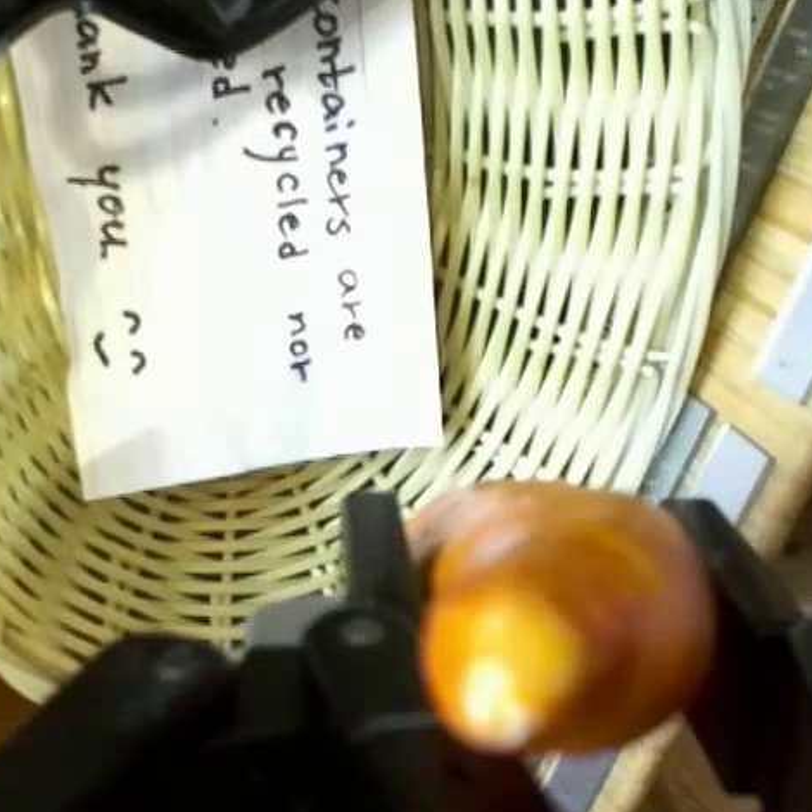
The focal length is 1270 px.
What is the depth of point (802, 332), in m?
0.231
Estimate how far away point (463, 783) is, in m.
0.097
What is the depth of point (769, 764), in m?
0.139
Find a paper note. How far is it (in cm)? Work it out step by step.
Position in the image: (228, 175)
Opposite edges: (55, 249), (426, 191)
Size in pixels = sqrt((426 - 55)^2 + (249 - 191)^2) = 376 px
Physical size ≈ 7.3 cm
Distance = focal length * physical size / size in pixels = 1270 * 7.3 / 376 = 24.7 cm
